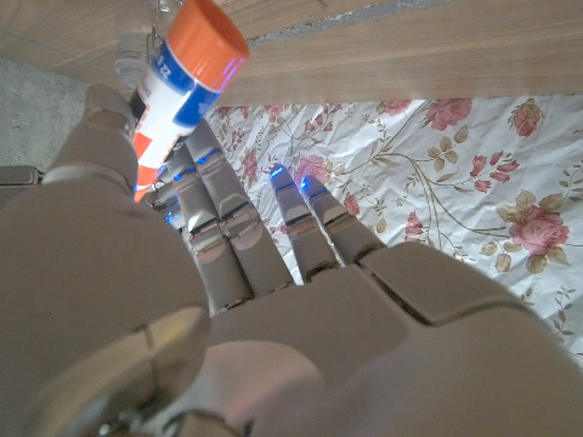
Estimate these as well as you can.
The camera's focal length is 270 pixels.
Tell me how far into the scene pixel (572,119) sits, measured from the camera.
Its depth is about 384 mm.
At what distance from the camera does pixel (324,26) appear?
Depth: 302 mm.
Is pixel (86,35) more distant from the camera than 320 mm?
Yes.
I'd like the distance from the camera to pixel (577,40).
277 mm or so.
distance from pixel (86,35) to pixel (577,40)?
My estimate is 608 mm.
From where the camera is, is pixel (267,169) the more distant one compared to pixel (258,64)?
Yes.
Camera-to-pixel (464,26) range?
Somewhere near 274 mm.
